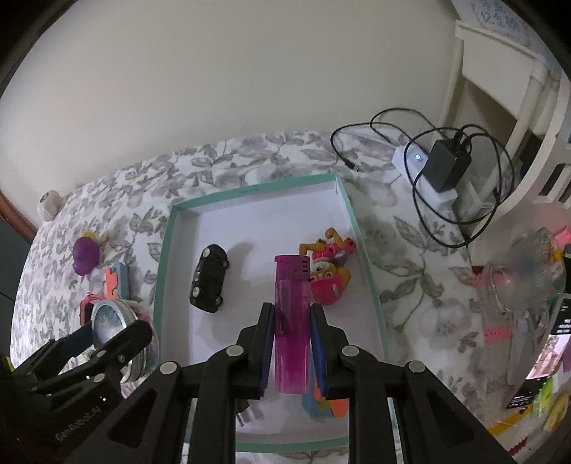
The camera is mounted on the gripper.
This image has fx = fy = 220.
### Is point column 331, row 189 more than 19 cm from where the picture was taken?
yes

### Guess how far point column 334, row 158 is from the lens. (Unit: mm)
It's 320 mm away.

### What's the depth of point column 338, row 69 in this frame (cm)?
I'd estimate 28.2 cm.

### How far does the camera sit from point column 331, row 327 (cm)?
That's 9.6 cm.

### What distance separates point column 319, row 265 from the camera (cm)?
It's 19.7 cm away.

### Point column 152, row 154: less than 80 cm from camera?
yes

